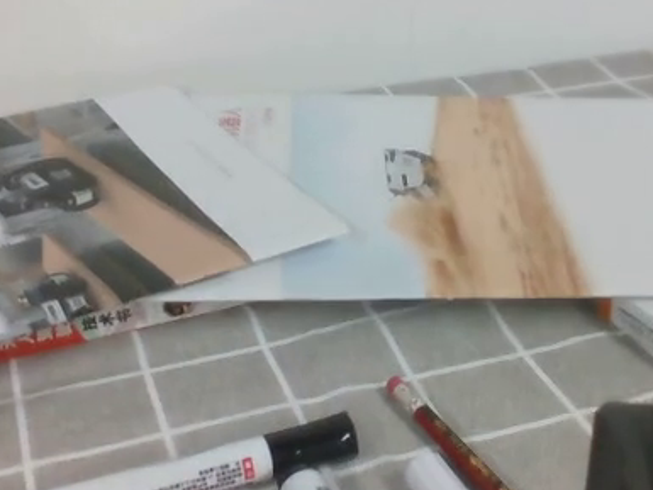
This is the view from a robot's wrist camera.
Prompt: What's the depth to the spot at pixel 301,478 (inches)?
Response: It's about 12.7 in away.

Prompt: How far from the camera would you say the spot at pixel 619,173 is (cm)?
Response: The depth is 50.1 cm.

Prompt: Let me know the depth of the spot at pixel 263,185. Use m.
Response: Depth: 0.480 m.

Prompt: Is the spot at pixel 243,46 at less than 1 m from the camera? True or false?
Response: True.

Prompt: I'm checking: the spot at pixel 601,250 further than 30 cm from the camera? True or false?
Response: True.

